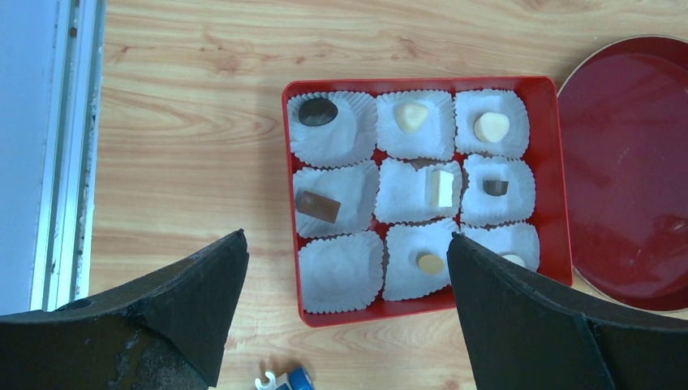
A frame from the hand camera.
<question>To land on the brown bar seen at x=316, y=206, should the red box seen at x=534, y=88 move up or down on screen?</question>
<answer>down</answer>
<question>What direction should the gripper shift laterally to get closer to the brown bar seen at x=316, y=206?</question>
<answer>left</answer>
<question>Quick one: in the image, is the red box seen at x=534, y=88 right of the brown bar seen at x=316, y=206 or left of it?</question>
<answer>right</answer>
